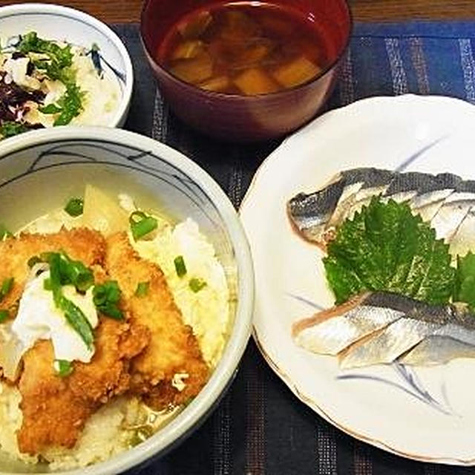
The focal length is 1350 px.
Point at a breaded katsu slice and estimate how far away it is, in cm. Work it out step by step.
Pixel: (162, 329)
Edges: (120, 232), (182, 401)
Size in pixels = √((182 - 120)² + (401 - 232)²) = 180 px
Actual size ≈ 8.9 cm
Distance from the camera = focal length · actual size / size in pixels = 1350 · 8.9 / 180 = 66.8 cm
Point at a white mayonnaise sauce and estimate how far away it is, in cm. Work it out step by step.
Pixel: (53, 320)
Edges: (22, 294), (93, 354)
Size in pixels = √((93 - 22)² + (354 - 294)²) = 93 px
Actual size ≈ 4.4 cm
Distance from the camera = focal length · actual size / size in pixels = 1350 · 4.4 / 93 = 63.9 cm
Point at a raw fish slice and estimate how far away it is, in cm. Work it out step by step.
Pixel: (346, 323)
Edges: (295, 341), (396, 305)
Size in pixels = √((396 - 295)² + (341 - 305)²) = 107 px
Actual size ≈ 5.7 cm
Distance from the camera = focal length · actual size / size in pixels = 1350 · 5.7 / 107 = 71.9 cm
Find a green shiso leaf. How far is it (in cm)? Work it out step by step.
Pixel: (389, 256)
Edges: (329, 244), (454, 269)
Size in pixels = √((454 - 329)² + (269 - 244)²) = 127 px
Actual size ≈ 7.1 cm
Distance from the camera = focal length · actual size / size in pixels = 1350 · 7.1 / 127 = 75.5 cm
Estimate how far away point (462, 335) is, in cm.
72.3
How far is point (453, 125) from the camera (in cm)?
80.5
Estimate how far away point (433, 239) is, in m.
0.757
